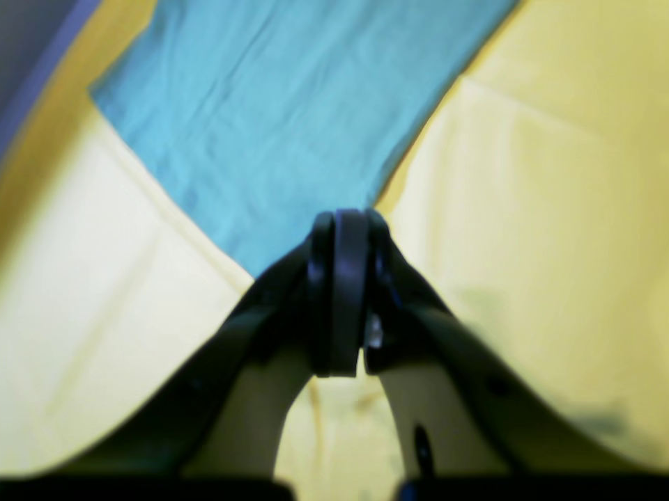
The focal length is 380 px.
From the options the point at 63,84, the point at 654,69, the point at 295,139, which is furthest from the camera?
the point at 63,84

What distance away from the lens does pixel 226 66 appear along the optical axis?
1.142ft

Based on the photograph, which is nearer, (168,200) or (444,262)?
(444,262)

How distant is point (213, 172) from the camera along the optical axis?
1.045 ft

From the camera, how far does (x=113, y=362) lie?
1.046 feet

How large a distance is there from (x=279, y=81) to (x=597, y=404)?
0.308 meters

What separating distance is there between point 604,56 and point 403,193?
0.144m

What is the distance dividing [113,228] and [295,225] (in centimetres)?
19.8

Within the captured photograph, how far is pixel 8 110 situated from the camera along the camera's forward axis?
0.477 m

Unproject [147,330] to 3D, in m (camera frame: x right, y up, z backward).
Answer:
(-0.152, -0.065, -0.311)

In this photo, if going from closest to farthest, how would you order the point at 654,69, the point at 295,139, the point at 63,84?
the point at 654,69, the point at 295,139, the point at 63,84

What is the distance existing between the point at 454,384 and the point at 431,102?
23.7 centimetres

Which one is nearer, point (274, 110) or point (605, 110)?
point (605, 110)

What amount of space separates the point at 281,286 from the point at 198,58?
1.178 ft

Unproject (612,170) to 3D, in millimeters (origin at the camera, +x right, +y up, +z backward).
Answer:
(156, 45, -208)

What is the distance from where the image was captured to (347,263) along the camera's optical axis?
90mm

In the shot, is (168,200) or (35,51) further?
(35,51)

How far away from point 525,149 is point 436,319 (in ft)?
0.636

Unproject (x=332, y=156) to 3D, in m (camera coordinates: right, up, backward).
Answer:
(-0.001, 0.068, -0.273)

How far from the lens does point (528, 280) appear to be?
211 millimetres

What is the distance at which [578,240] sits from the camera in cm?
20.4

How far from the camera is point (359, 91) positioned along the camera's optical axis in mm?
281

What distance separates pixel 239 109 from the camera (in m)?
0.322
